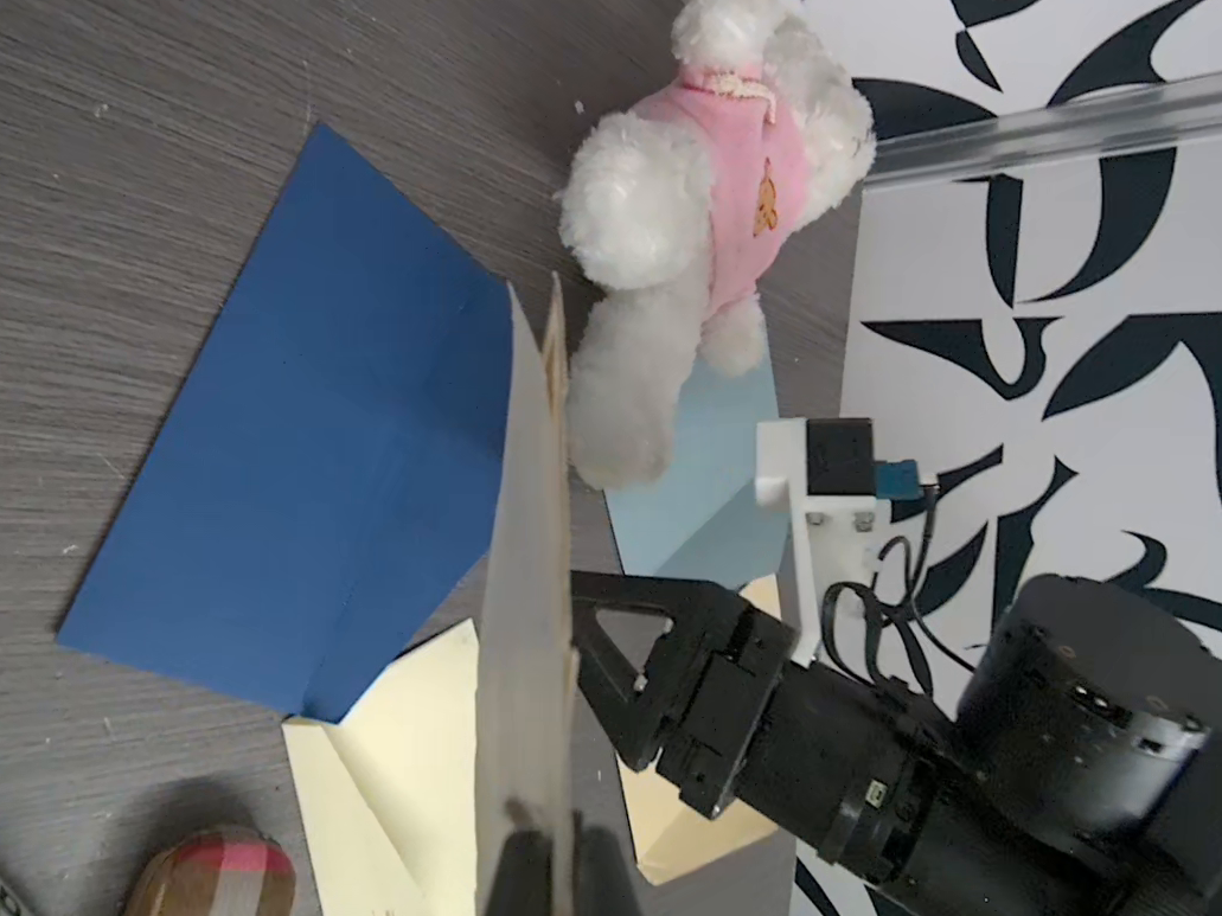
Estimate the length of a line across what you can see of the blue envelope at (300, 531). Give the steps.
Actual size ≈ 21.9 cm
Opposite edges: (219, 691), (451, 239)
Size in pixels = √((451 - 219)² + (691 - 239)²) = 508 px
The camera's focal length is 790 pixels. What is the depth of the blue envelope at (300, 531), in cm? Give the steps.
Depth = focal length × actual size / size in pixels = 790 × 21.9 / 508 = 34.1 cm
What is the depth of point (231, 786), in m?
0.33
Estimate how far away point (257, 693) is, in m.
0.34
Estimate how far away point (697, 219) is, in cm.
34.3
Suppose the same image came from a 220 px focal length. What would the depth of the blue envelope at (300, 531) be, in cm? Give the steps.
Depth = focal length × actual size / size in pixels = 220 × 21.9 / 508 = 9.5 cm
